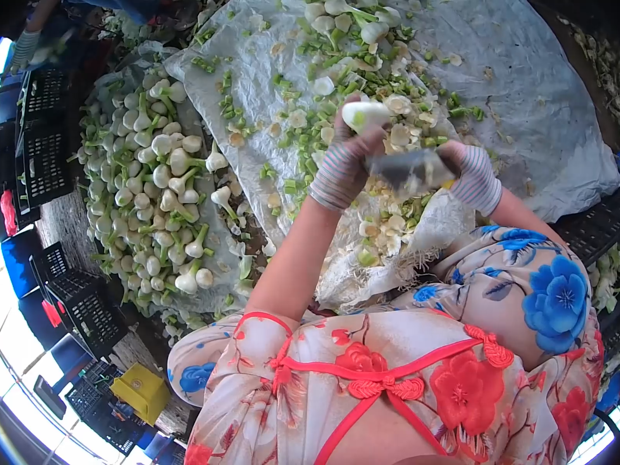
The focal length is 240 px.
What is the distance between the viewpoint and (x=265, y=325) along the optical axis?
265mm

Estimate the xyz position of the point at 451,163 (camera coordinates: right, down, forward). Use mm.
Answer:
(177, -88, 253)

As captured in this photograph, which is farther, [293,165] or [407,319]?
[293,165]

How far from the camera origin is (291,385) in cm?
17.8

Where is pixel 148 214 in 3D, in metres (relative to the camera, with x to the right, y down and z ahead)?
(-0.437, -0.052, 0.535)

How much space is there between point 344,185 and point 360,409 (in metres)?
0.238

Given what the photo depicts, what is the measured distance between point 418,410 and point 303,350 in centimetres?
12.2

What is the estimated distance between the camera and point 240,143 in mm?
505

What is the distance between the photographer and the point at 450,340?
0.147 metres

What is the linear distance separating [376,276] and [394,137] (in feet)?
0.858

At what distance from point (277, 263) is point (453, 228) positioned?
1.128 feet

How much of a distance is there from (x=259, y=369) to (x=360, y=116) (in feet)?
0.978

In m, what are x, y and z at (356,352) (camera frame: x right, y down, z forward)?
(0.042, 0.109, 0.196)

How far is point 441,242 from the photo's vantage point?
391mm

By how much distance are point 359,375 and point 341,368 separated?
0.017 metres

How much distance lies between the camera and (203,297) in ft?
2.307

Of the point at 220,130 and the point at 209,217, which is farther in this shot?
the point at 209,217

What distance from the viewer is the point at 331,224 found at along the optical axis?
1.021 feet

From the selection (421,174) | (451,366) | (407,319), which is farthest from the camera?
(421,174)

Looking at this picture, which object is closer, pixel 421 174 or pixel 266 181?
pixel 421 174

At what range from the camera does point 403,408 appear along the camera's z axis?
13.8cm

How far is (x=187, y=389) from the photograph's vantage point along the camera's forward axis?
25.9 cm

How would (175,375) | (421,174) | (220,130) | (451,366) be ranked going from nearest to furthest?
(451,366), (421,174), (175,375), (220,130)
